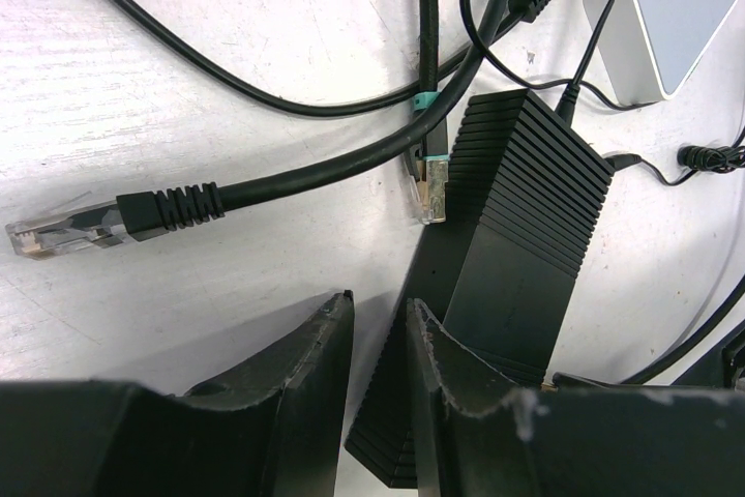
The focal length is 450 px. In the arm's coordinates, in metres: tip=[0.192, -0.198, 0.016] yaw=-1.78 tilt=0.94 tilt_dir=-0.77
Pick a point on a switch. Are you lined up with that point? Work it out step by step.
Switch: at (520, 238)
Where the gripper would land if it went straight down: (363, 299)
Error right in the image ≈ 0.052 m
Error up in the image ≈ 0.021 m
Image right, in the arm's axes = (cos(yaw), sin(yaw)) = (cos(-1.78), sin(-1.78)) = (-0.208, -0.978)
Image up, in the arm's axes = (-sin(yaw), cos(yaw)) = (0.978, -0.208)
Move = error right × image right + error up × image up = 0.052 × (-0.208, -0.978) + 0.021 × (0.978, -0.208) = (0.010, -0.055) m
Target = tip + move = (0.192, -0.198) + (0.010, -0.055) = (0.202, -0.253) m
Length of the move = √(0.010² + (-0.055)²) = 0.056 m
Lined up (within 0.02 m)? 0.056 ≥ 0.02, so no
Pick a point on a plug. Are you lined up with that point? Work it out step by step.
Plug: at (430, 192)
Where the gripper would land if it went straight down: (363, 299)
Error right in the image ≈ 0.021 m
Error up in the image ≈ 0.037 m
Image right, in the arm's axes = (cos(yaw), sin(yaw)) = (cos(-1.78), sin(-1.78)) = (-0.208, -0.978)
Image up, in the arm's axes = (-sin(yaw), cos(yaw)) = (0.978, -0.208)
Move = error right × image right + error up × image up = 0.021 × (-0.208, -0.978) + 0.037 × (0.978, -0.208) = (0.032, -0.028) m
Target = tip + move = (0.192, -0.198) + (0.032, -0.028) = (0.224, -0.226) m
Length of the move = √(0.032² + (-0.028)²) = 0.043 m
Lined up (within 0.02 m)? 0.043 ≥ 0.02, so no
